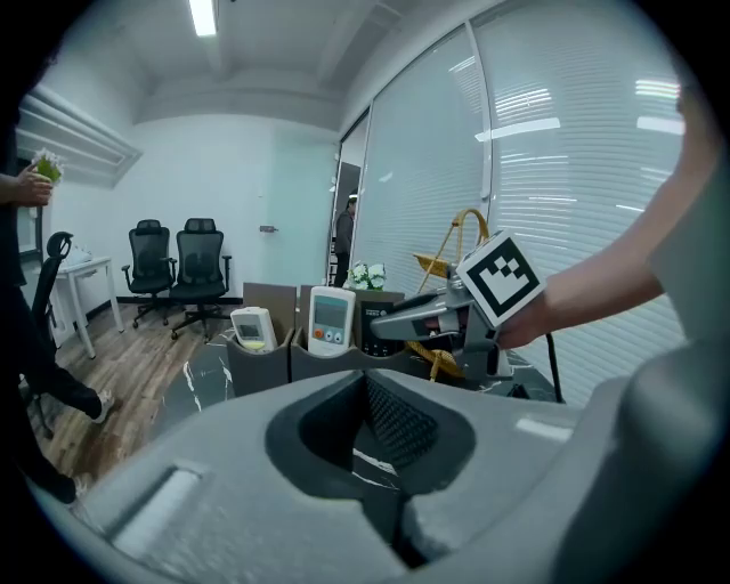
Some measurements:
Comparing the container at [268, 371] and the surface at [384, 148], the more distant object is the surface at [384, 148].
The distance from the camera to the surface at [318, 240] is 87.0 in.
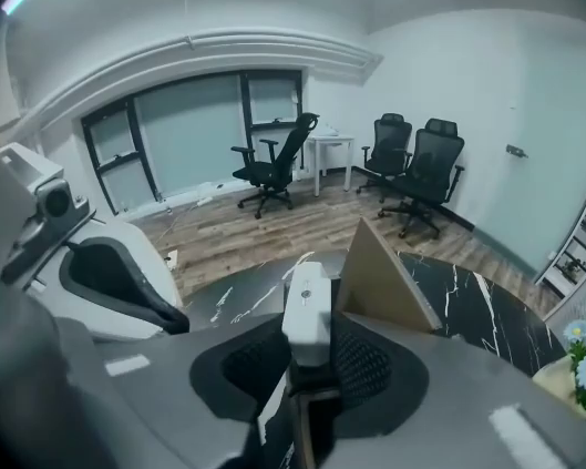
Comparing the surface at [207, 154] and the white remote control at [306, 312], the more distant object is the surface at [207, 154].
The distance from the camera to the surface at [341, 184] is 99.8 in.
